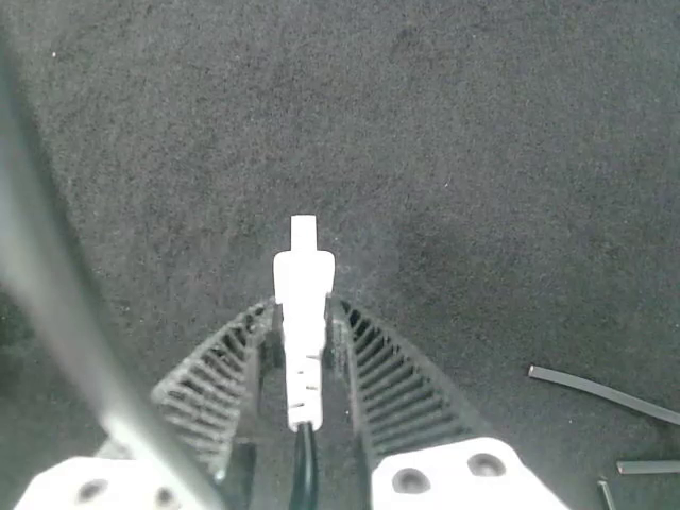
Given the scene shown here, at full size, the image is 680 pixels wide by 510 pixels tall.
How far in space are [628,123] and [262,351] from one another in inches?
7.27

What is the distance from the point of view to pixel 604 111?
0.671 feet

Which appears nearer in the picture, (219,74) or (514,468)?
(514,468)

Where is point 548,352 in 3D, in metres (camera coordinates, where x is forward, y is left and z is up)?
(0.192, -0.085, -0.041)

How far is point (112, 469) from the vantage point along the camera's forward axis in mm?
74

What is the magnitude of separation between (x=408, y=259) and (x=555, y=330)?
0.211 ft

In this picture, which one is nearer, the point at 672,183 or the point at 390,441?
the point at 390,441

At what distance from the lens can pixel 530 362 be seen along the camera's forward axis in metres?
0.19

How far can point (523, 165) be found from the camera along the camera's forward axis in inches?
7.92

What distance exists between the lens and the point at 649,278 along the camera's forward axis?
0.20 meters

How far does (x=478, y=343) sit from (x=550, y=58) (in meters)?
0.12

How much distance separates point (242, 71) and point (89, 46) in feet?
0.21

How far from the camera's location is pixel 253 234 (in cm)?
19.5

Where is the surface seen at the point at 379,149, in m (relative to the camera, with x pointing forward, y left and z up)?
(0.200, -0.019, 0.041)

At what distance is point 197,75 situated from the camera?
20.2cm

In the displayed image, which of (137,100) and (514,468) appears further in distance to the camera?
(137,100)

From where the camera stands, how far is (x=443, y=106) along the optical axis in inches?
8.01
